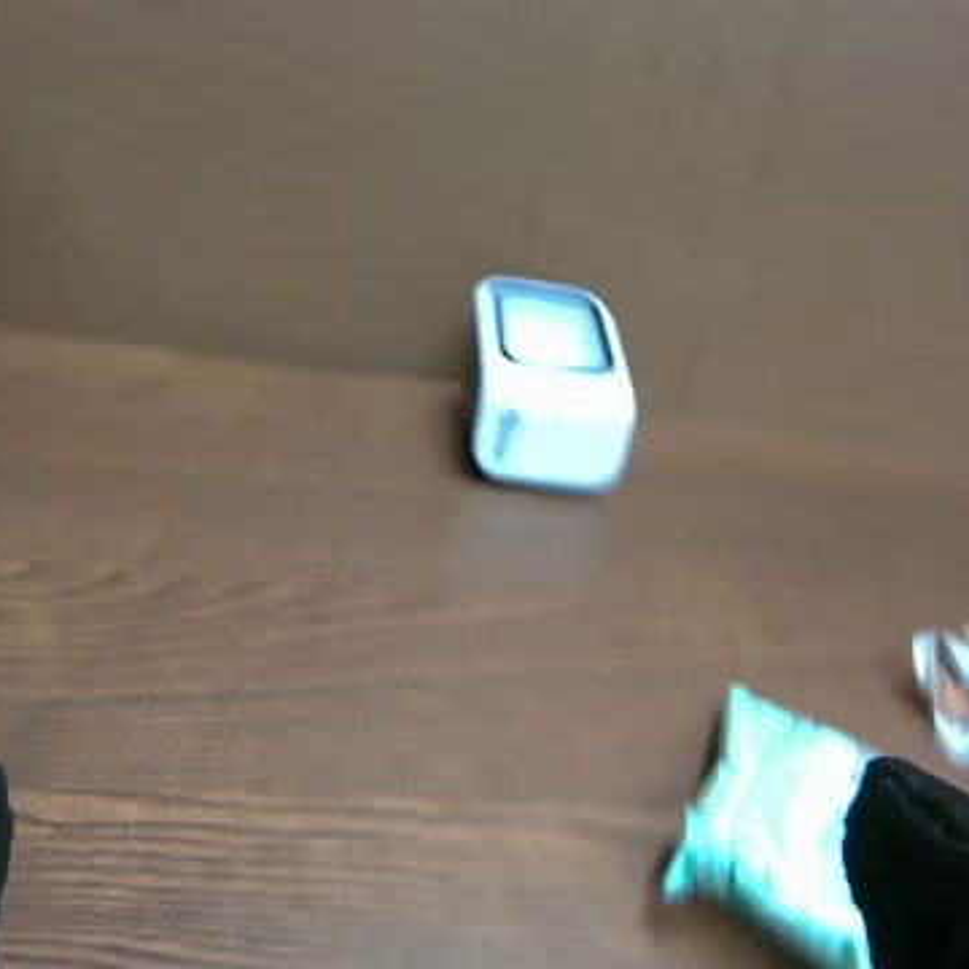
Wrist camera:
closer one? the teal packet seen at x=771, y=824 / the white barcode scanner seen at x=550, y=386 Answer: For the teal packet seen at x=771, y=824 versus the white barcode scanner seen at x=550, y=386, closer to the camera is the teal packet.
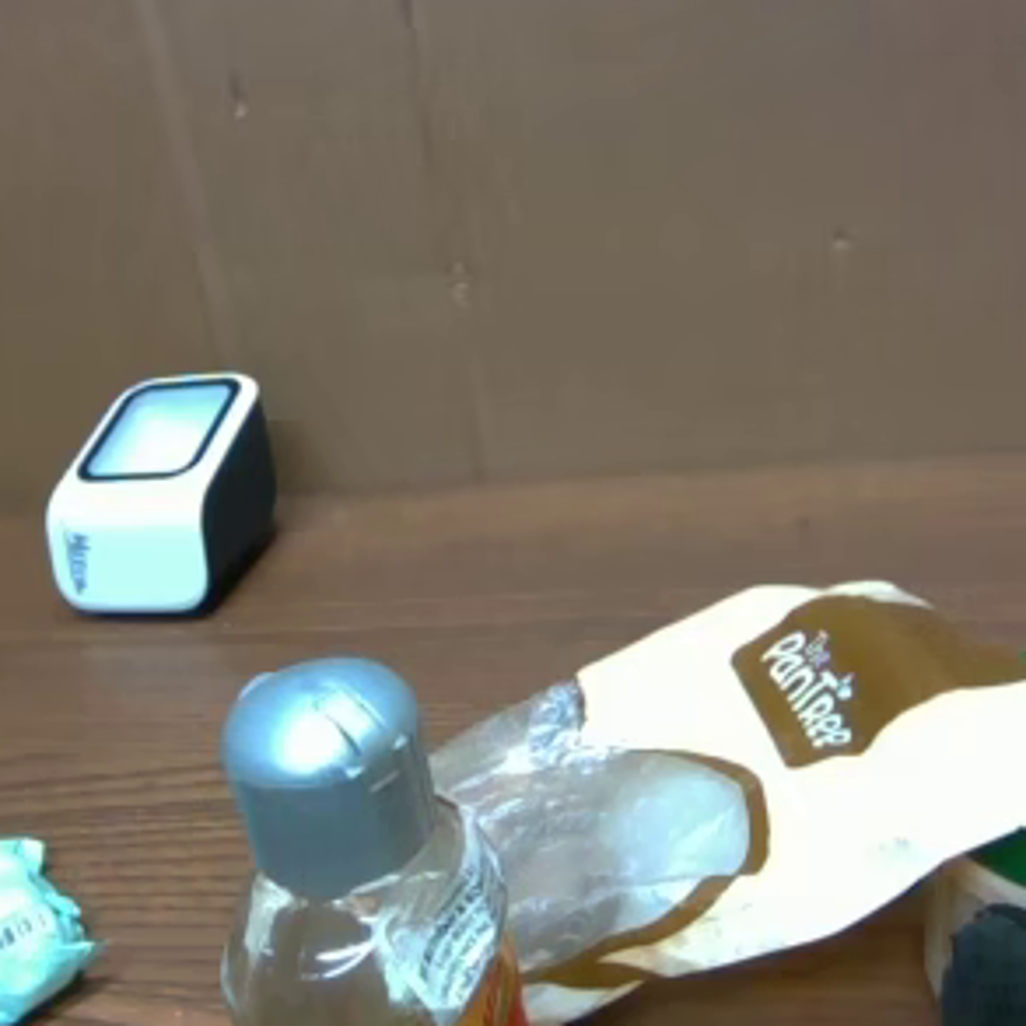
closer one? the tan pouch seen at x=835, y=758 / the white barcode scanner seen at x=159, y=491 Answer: For the tan pouch seen at x=835, y=758 versus the white barcode scanner seen at x=159, y=491, closer to the camera is the tan pouch.
